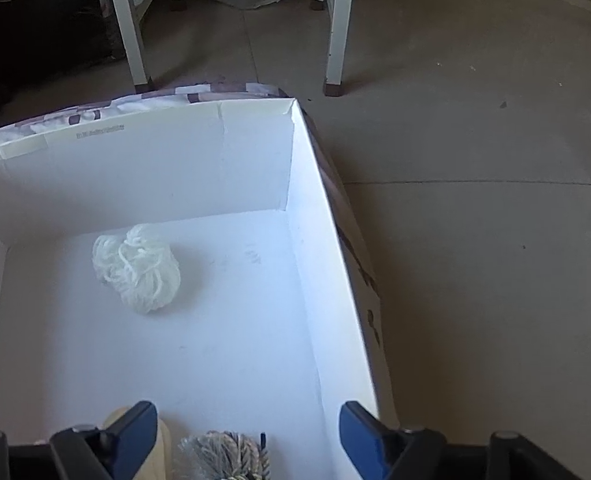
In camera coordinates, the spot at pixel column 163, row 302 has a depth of 286 millimeters.
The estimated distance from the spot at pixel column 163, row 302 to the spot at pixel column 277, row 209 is 122 millimeters.
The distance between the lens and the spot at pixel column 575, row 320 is 507 millimeters.
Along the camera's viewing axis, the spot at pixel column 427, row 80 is 770 millimeters out.
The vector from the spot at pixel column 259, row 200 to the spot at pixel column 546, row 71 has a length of 939 millimeters.
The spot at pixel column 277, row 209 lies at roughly 353 millimeters from the camera.
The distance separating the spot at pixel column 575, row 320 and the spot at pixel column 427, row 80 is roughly 507 millimeters.
